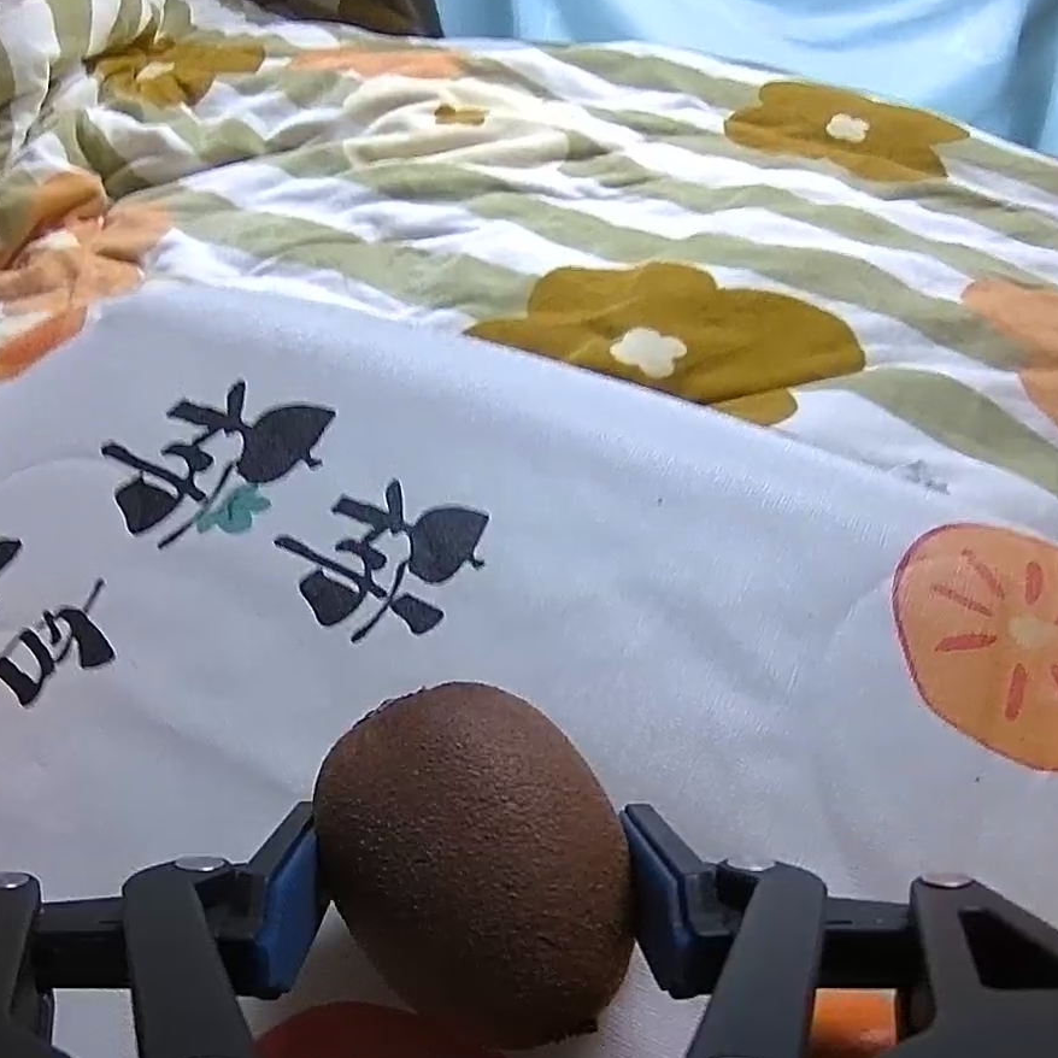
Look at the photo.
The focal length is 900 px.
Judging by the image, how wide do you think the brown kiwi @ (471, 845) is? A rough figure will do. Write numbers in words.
four centimetres
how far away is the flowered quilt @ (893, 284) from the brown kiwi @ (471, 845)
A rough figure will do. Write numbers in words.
seventy-one centimetres
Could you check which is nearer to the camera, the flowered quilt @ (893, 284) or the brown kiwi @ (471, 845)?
the brown kiwi
